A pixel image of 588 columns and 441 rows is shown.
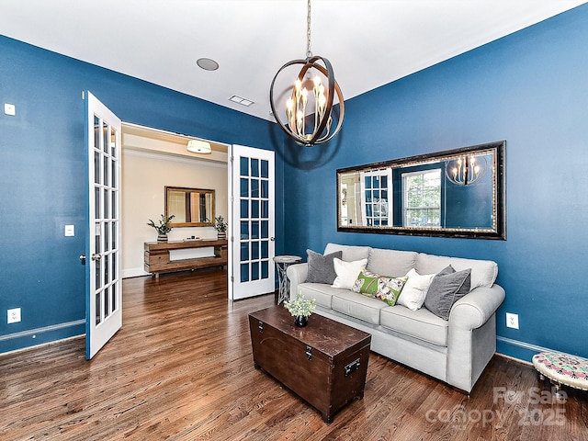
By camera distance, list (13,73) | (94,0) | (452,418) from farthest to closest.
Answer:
(13,73)
(94,0)
(452,418)

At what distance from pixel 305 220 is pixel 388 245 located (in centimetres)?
161

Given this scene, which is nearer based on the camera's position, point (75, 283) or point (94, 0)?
point (94, 0)

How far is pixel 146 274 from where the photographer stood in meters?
6.18

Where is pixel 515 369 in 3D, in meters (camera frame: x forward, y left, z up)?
(2.42, -1.92, -1.29)

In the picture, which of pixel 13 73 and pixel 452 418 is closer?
pixel 452 418

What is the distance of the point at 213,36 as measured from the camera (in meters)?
2.68

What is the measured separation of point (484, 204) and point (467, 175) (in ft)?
1.09

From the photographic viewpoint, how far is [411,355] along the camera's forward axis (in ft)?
7.80

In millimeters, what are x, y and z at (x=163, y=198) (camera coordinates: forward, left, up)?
(6461, 2997, 498)

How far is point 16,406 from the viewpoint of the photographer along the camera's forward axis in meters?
1.95

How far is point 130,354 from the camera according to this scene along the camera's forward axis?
8.81 ft

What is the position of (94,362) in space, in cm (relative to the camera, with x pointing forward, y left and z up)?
(254, 181, -128)

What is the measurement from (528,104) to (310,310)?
2649 mm

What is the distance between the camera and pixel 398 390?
2158 millimetres

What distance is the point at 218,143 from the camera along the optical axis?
4.34m

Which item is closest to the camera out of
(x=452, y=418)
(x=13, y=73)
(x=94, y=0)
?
(x=452, y=418)

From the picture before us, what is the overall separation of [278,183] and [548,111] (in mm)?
3703

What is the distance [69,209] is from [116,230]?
0.49 m

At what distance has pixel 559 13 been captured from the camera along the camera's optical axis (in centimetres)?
234

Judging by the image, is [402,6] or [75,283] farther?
[75,283]

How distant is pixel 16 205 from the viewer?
2748 mm

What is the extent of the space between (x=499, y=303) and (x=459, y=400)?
89 cm
